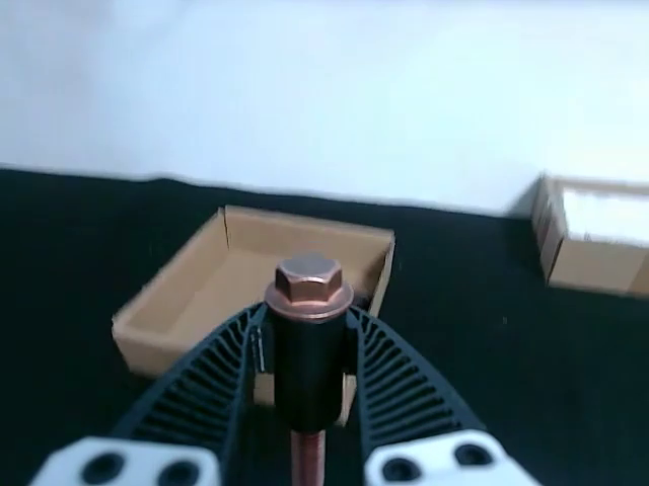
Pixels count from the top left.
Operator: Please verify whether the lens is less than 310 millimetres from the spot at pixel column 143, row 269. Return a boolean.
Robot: false
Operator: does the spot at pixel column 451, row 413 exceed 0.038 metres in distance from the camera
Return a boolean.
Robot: true
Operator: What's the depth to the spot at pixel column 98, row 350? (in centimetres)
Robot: Its depth is about 34.6 centimetres.
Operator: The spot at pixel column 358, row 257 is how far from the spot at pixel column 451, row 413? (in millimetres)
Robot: roughly 313 millimetres
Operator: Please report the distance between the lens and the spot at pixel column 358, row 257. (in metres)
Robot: Roughly 0.400 metres.
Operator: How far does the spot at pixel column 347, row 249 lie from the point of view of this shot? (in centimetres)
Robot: Looks like 39.9 centimetres.
